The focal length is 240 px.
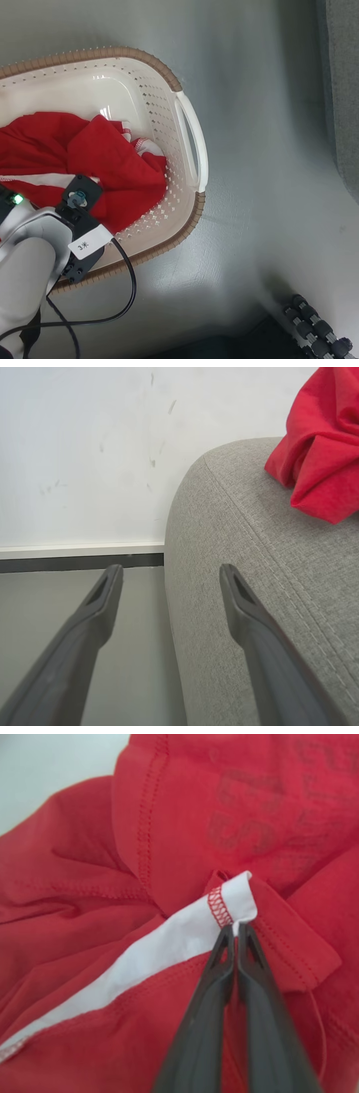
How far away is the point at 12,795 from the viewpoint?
150 mm

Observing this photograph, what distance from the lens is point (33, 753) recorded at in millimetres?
147

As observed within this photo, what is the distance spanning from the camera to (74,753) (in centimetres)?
14.9

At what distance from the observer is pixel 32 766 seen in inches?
5.84
